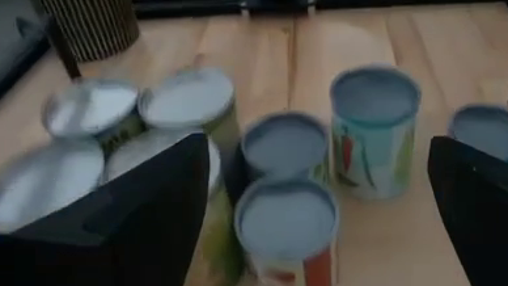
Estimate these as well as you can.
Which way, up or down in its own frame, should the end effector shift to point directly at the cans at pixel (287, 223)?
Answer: Down
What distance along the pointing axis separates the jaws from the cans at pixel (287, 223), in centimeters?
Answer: Approx. 12.7cm
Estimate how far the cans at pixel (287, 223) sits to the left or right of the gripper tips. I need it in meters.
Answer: 0.012m left
